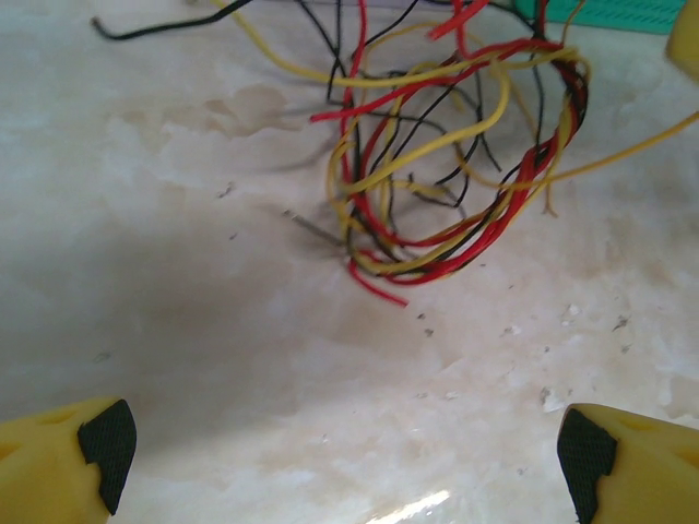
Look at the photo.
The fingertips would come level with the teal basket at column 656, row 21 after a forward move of 31.9 cm.
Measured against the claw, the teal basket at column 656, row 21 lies right.
